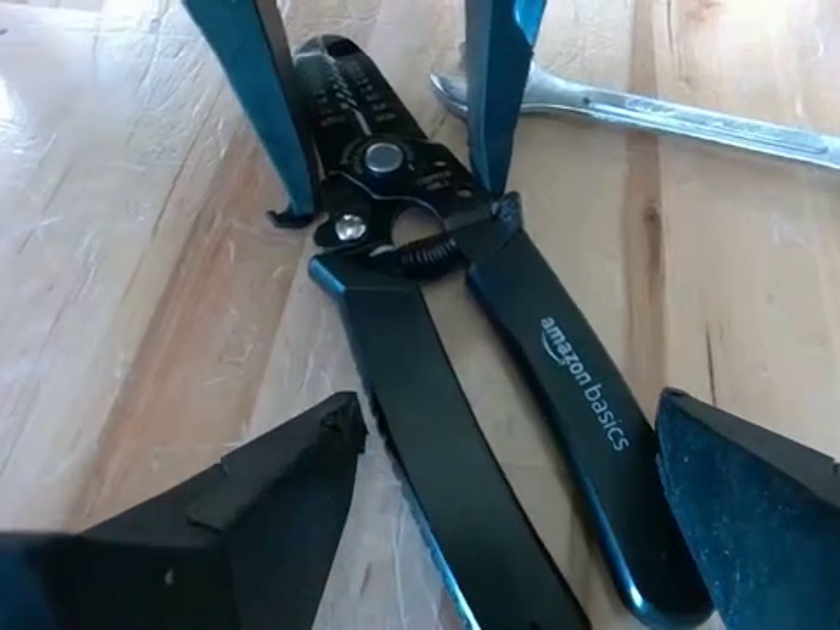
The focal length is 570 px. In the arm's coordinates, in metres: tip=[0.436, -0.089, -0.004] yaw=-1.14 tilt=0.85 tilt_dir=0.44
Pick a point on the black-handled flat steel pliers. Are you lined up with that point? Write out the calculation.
Black-handled flat steel pliers: pixel (560, 350)
Going straight down, the gripper lands at: (513, 425)
Gap right in the picture: about 0.009 m
Gap up in the picture: about 0.013 m
Picture right, in the arm's axes = (cos(yaw), sin(yaw)) = (cos(-1.14), sin(-1.14)) = (0.418, -0.909)
Picture up, in the arm's axes = (-sin(yaw), cos(yaw)) = (0.909, 0.418)
Move = gap right * picture right + gap up * picture up = 0.009 * (0.418, -0.909) + 0.013 * (0.909, 0.418) = (0.016, -0.003) m
Target = tip + move = (0.436, -0.089) + (0.016, -0.003) = (0.452, -0.092) m
Length of the move = sqrt(0.016^2 + (-0.003)^2) = 0.016 m
Lined up (within 0.02 m)? 0.016 < 0.02, so yes
